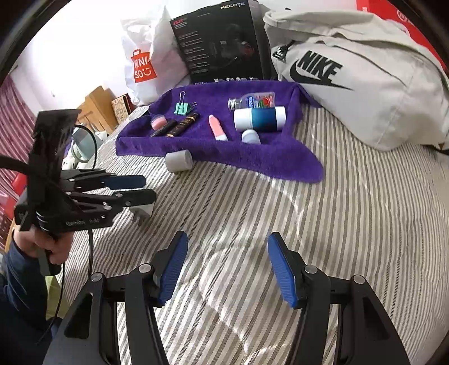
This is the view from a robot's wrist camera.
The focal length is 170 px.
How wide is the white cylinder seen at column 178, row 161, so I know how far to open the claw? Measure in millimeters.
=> About 39 millimeters.
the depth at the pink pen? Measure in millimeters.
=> I'd estimate 271 millimeters.
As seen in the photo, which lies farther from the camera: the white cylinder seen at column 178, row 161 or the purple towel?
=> It would be the white cylinder.
